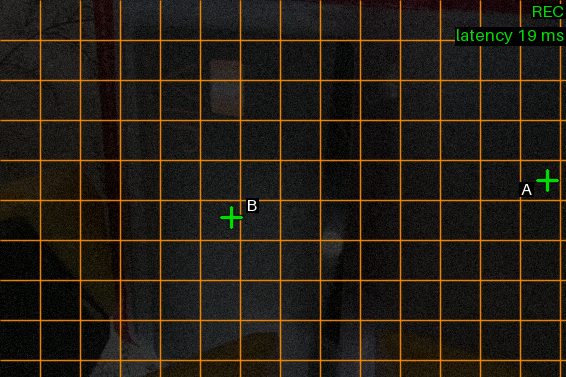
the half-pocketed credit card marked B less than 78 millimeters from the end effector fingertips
Yes.

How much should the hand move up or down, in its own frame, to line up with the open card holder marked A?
Up by 36 millimeters.

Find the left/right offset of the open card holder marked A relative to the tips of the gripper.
Right by 35 millimeters.

